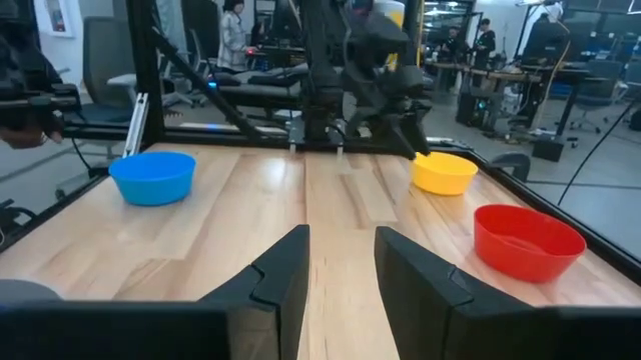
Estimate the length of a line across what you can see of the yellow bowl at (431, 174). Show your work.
Physical size ≈ 10.1 cm
Edge pixels: (411, 166), (470, 180)
Apparent size = √((470 − 411)² + (180 − 166)²) = 61 px
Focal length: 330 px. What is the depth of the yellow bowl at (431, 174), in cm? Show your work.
Depth = focal length × physical size / apparent size = 330 × 10.1 / 61 = 54.6 cm
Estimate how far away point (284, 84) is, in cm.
118.0
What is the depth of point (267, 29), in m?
3.60
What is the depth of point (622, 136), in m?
4.78
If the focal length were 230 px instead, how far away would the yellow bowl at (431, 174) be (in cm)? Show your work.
Depth = focal length × physical size / apparent size = 230 × 10.1 / 61 = 38.1 cm
